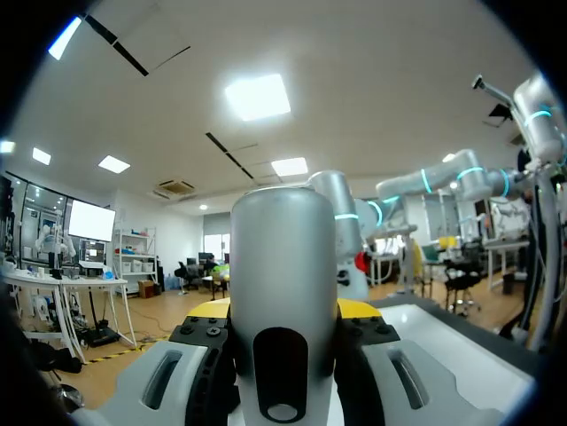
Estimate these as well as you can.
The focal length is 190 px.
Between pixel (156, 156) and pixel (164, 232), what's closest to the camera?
pixel (156, 156)

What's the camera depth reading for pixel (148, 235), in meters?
3.85

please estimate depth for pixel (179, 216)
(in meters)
5.18

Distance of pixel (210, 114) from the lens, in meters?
1.88

